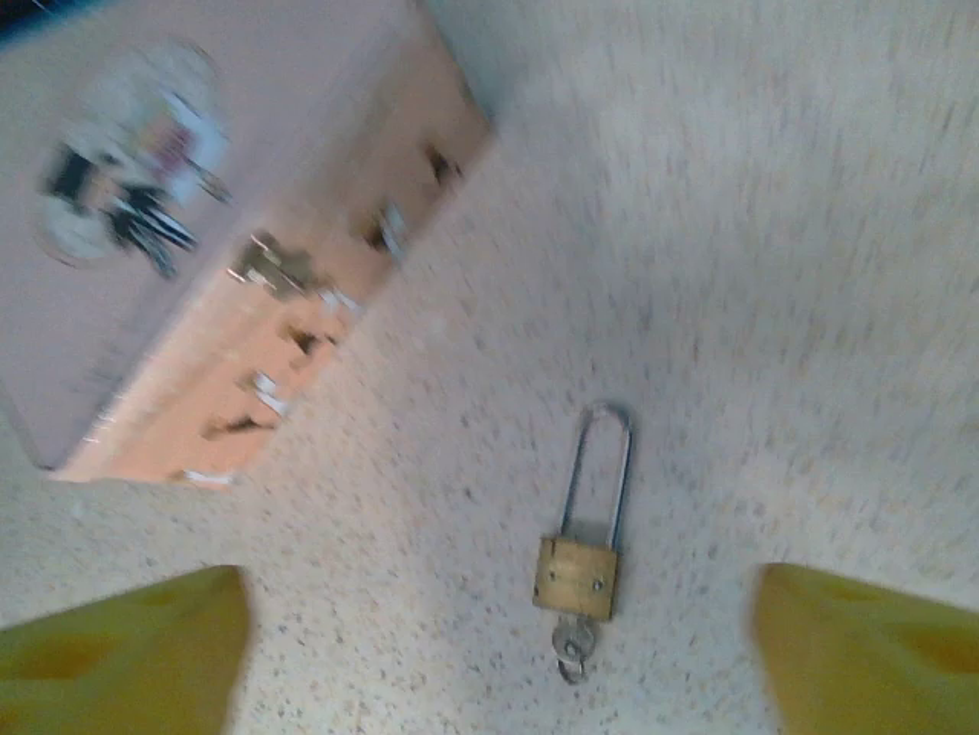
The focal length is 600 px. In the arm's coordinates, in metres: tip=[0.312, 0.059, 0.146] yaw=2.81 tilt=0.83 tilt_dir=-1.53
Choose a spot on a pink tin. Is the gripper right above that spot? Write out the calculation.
Pink tin: at (184, 199)
Where the gripper would land: (644, 571)
Gap right in the image ≈ -0.162 m
Gap up in the image ≈ 0.148 m
Image right, in the arm's axes = (cos(yaw), sin(yaw)) = (cos(2.81), sin(2.81)) = (-0.946, 0.326)
Image up, in the arm's axes = (-sin(yaw), cos(yaw)) = (-0.326, -0.946)
Move = gap right * image right + gap up * image up = -0.162 * (-0.946, 0.326) + 0.148 * (-0.326, -0.946) = (0.105, -0.193) m
New position = tip + move = (0.312, 0.059) + (0.105, -0.193) = (0.417, -0.134) m
Length of the move = sqrt(0.105^2 + (-0.193)^2) = 0.220 m
Lined up (within 0.02 m)? 0.220 >= 0.02, so no
